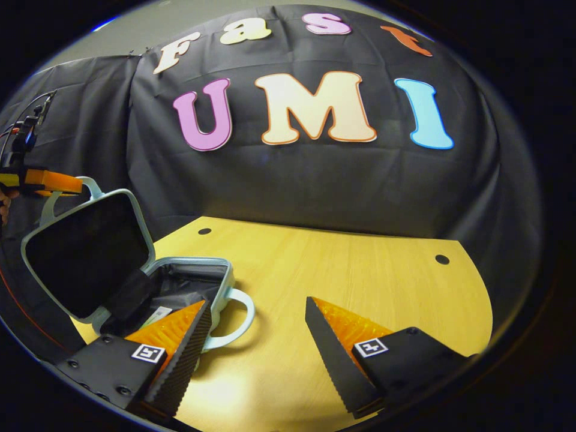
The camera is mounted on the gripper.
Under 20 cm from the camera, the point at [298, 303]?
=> No.
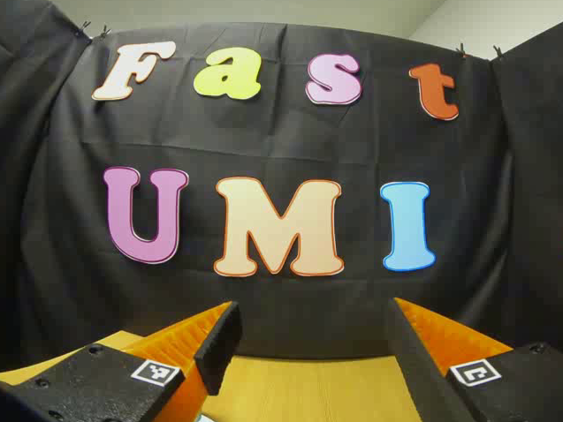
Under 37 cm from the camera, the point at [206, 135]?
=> No.
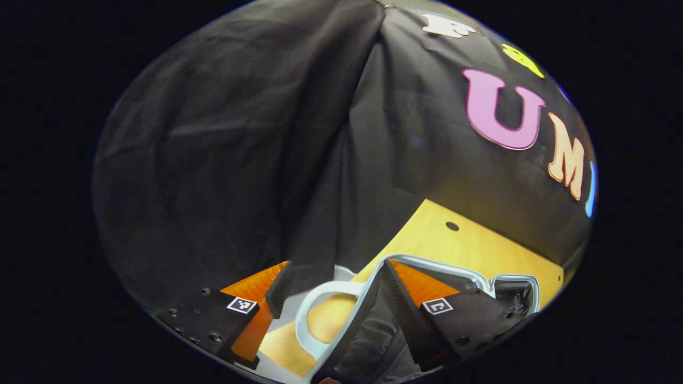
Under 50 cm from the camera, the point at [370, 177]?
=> No.
